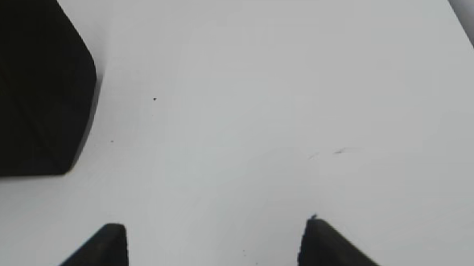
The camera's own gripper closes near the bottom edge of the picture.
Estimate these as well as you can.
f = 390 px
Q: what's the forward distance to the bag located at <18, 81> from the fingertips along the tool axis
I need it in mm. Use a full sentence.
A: To be level with the bag located at <18, 81>, the gripper must still advance 241 mm.
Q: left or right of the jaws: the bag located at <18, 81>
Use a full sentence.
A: To center on the bag located at <18, 81>, the arm must translate left.
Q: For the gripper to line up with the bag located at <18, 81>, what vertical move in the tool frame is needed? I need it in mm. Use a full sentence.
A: The up/down move of the end effector in its own frame that lines it up with the bag located at <18, 81> is 3 mm up.
